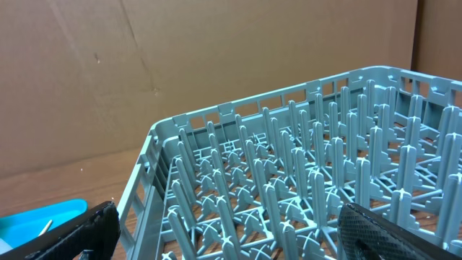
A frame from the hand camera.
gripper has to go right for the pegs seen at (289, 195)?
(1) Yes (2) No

1

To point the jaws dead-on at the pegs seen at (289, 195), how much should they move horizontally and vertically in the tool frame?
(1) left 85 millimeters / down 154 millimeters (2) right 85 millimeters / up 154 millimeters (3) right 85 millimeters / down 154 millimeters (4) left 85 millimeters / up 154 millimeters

3

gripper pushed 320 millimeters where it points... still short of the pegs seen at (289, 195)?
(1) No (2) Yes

1

